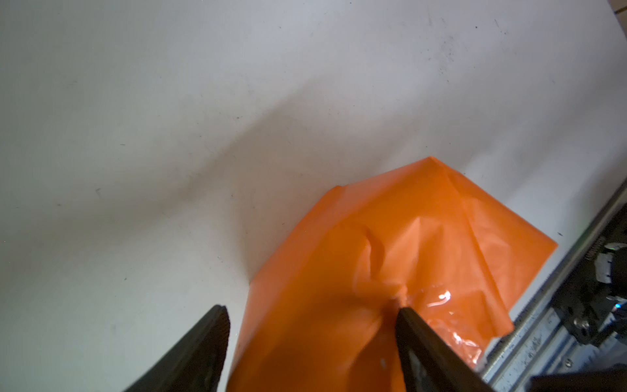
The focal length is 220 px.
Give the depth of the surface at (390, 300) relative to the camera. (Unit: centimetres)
9.1 cm

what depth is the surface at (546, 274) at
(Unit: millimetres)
283 mm

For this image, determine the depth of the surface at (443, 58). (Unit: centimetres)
25.7 cm

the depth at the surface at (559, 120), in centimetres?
29.1 cm

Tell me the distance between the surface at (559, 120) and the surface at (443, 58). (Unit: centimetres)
18.7 cm

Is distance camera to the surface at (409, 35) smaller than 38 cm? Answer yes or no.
yes

